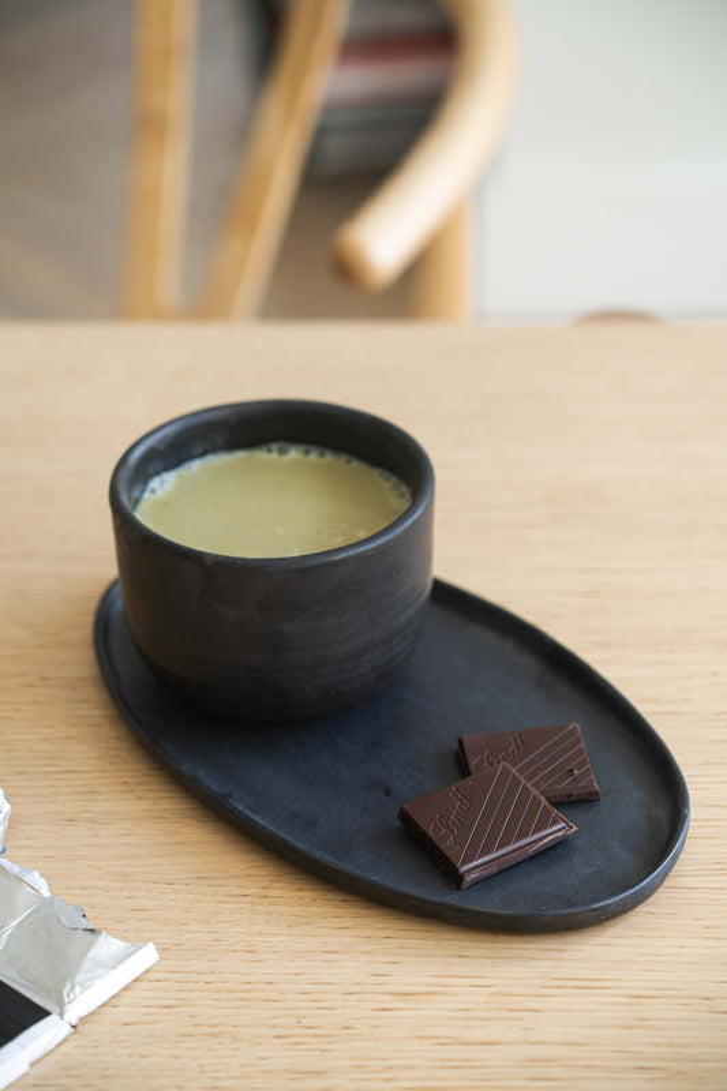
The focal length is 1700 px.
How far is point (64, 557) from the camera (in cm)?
58.7
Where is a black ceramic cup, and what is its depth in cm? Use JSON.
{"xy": [284, 598], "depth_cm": 45.4}
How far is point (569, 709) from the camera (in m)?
0.504
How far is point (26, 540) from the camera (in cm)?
59.5
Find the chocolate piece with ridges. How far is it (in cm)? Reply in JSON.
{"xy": [484, 824], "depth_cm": 44.8}
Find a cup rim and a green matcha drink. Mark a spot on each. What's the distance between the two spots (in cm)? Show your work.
Cup rim: pixel (268, 562), depth ~ 45.1 cm
Green matcha drink: pixel (273, 502), depth ~ 51.4 cm
Difference in the image plane ~ 1.8 cm
Depth difference = 51.4 - 45.1 = 6.3 cm
Total distance = sqrt(difference in the image plane**2 + depth difference**2) = sqrt(1.8**2 + 6.3**2) = 6.6 cm
